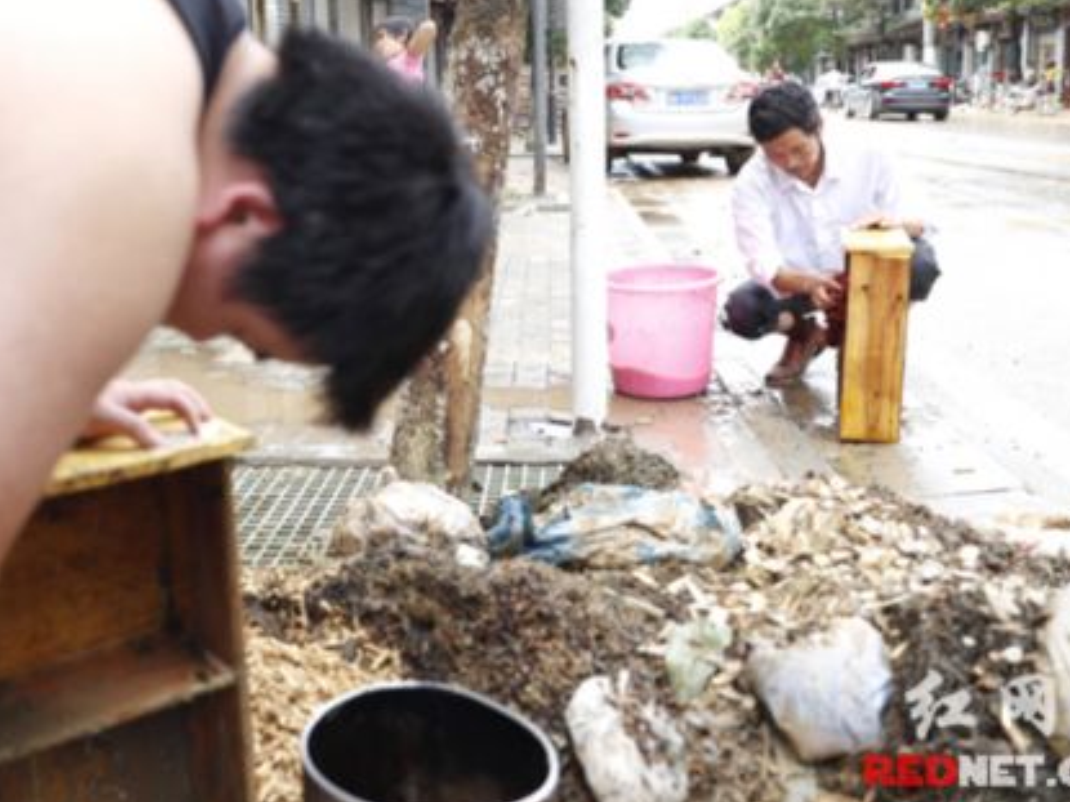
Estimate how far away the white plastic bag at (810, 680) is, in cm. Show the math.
Edge pixels: (756, 695), (887, 652)
Actual size ~ 28.1 cm
Apparent size = sqrt((887 - 756)**2 + (695 - 652)**2) = 138 px
Focal length ~ 1320 px
Distance from the camera = focal length * actual size / apparent size = 1320 * 28.1 / 138 = 268.8 cm
